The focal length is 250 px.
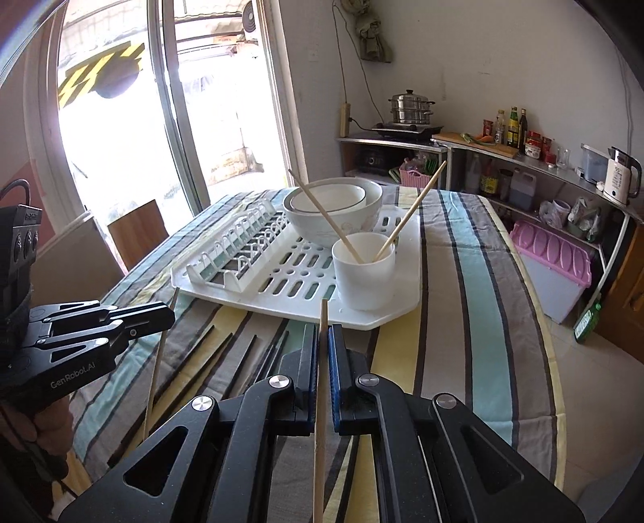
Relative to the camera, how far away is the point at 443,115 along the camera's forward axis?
124.3 centimetres

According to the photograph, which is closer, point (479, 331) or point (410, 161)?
point (479, 331)

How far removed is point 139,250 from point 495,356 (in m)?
1.342

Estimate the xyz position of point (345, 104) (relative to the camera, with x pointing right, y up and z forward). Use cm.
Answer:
(15.8, 104.4, 131.1)

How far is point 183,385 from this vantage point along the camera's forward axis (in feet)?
0.727

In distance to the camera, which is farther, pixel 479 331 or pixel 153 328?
pixel 479 331

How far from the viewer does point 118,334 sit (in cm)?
11.1

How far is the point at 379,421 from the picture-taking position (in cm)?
6.1

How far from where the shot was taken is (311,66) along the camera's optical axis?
1100mm

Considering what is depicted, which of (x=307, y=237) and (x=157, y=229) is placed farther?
(x=157, y=229)

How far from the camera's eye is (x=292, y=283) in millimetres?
328

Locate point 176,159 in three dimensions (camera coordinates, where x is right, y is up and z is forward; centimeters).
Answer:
(-73.5, 56.9, 102.4)

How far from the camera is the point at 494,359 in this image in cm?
19.7

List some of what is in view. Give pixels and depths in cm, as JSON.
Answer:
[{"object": "tablecloth", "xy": [475, 281], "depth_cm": 28.8}, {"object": "white cup", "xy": [364, 276], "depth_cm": 23.9}]

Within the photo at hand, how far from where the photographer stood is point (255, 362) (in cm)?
24.2

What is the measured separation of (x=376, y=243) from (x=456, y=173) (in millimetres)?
1195

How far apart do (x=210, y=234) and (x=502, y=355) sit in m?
0.526

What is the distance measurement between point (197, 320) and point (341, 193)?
296mm
